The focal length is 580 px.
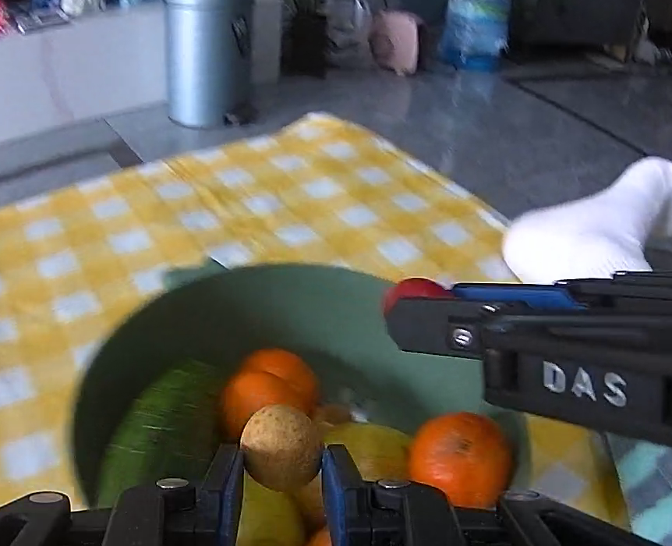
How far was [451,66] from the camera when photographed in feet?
7.61

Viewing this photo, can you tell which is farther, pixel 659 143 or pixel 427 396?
pixel 659 143

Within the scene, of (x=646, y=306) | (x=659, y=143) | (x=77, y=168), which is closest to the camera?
(x=646, y=306)

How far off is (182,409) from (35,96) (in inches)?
61.17

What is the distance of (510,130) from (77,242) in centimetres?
165.0

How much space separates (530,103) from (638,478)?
2.07m

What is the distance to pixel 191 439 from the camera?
0.20m

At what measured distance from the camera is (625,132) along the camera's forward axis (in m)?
2.06

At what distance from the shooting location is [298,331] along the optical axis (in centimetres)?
31.8

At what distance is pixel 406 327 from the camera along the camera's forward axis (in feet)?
0.60

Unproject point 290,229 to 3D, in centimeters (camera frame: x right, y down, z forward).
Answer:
(-3.7, -3.5, 47.3)

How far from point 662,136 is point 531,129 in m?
0.77

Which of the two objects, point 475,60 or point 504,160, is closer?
point 504,160

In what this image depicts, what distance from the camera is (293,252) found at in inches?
17.69

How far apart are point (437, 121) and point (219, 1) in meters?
0.77

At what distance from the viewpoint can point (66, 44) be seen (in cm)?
141.6

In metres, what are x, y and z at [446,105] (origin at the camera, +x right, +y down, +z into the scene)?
(0.383, -0.576, 1.919)

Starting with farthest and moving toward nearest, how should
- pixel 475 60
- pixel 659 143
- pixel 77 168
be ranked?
pixel 475 60, pixel 659 143, pixel 77 168

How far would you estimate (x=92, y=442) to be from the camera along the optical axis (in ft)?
0.71

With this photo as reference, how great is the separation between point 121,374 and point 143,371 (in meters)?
0.01

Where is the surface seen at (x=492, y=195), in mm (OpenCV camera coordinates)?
(402, -202, 1448)

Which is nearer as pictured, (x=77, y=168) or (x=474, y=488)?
(x=474, y=488)

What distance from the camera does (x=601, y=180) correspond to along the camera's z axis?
164.0cm
